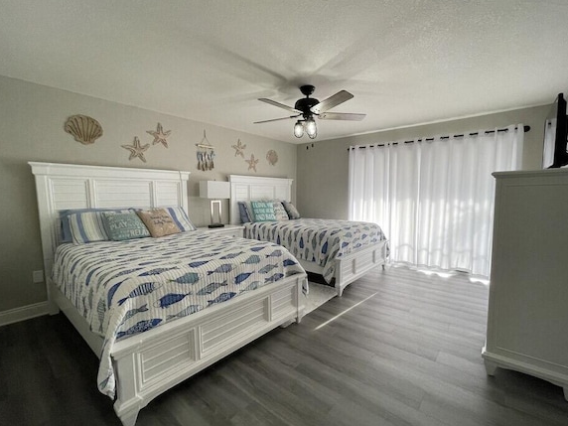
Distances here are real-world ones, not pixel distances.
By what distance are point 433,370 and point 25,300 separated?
3.81 m

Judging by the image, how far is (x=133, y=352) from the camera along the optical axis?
4.55 feet

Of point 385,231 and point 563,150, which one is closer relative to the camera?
point 563,150

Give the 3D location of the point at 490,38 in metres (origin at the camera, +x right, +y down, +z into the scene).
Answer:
(1.48, -1.25, 1.88)

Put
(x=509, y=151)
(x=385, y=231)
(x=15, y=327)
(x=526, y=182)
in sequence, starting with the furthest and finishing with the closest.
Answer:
(x=385, y=231), (x=509, y=151), (x=15, y=327), (x=526, y=182)

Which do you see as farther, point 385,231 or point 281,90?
point 385,231

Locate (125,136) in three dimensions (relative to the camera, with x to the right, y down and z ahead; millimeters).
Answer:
(-1983, -955, 3352)

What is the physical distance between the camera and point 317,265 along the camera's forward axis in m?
3.33

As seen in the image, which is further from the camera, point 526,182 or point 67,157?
point 67,157

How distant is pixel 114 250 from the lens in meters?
2.20

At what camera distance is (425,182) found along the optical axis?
414 cm

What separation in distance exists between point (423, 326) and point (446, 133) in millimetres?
3019

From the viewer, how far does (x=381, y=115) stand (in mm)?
3761

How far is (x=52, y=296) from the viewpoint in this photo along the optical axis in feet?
9.11

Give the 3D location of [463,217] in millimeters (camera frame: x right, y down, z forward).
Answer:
(2667, 79, 3817)

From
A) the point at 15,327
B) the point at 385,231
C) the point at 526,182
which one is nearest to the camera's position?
the point at 526,182

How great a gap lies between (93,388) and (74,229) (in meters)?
1.58

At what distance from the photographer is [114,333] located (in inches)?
51.8

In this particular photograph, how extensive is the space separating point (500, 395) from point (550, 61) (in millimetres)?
2647

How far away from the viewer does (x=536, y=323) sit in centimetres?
157

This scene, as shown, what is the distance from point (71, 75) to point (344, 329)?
11.5 feet

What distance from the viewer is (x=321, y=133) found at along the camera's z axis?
4.87 m

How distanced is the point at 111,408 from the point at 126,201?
2394 mm
